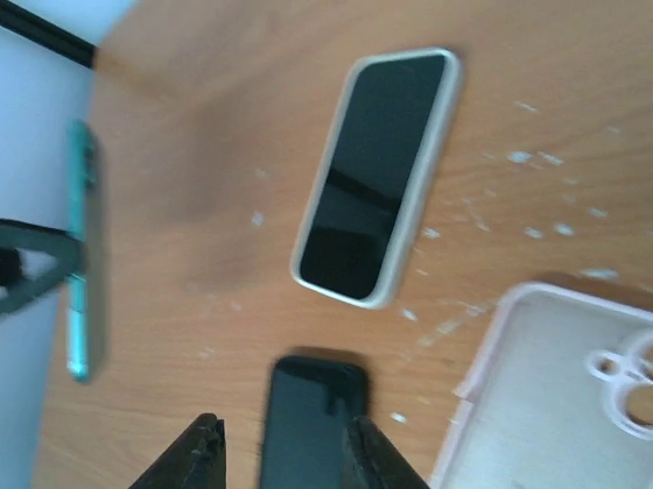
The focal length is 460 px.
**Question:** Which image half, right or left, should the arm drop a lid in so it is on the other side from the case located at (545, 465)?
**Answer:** left

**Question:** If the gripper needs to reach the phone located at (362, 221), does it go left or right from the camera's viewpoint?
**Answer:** right

